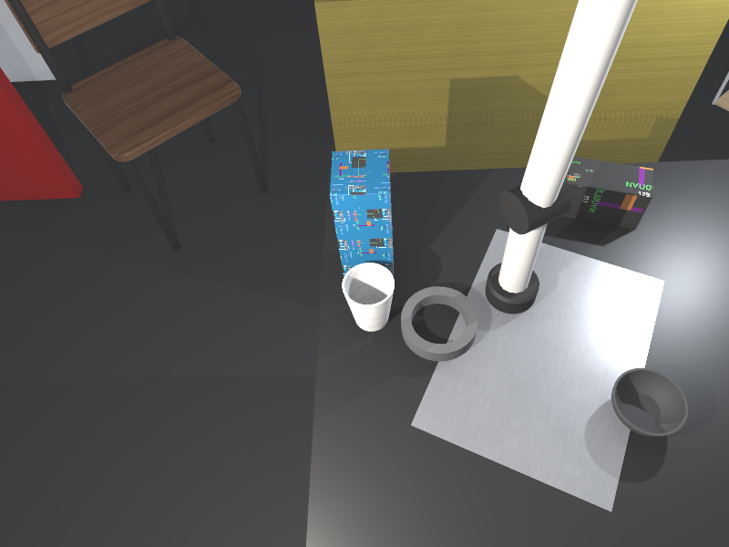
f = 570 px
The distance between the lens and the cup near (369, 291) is 0.80 m.
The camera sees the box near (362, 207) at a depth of 0.68 m.
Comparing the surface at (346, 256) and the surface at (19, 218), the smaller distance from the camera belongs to the surface at (346, 256).
